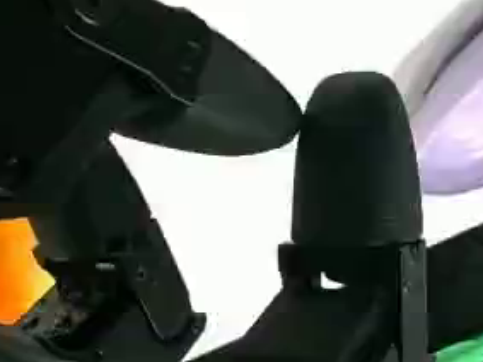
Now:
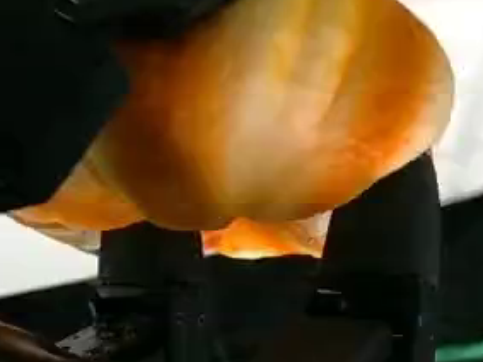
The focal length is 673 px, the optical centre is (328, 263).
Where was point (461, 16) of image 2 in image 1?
[269, 213]
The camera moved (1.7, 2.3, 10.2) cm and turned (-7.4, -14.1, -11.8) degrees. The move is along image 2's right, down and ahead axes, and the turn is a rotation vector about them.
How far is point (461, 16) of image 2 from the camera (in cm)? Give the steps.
Match in image 1: (269, 213)
Lens distortion: small
Corrected for the turn = (269, 213) rotated by (7.4, 14.1, 11.8) degrees = (456, 129)
Shift in y = 129 - 16 = 113 px
Pixels from centre = 129 - 263 = -134 px
Depth = (focal length · move down - pixels from centre · move ahead) / shift = (673 · 2.3 - (-134) · 10.2) / 113 = (1547.9 - (-1366.8)) / 113 = 2914.7 / 113 = 25.8 cm
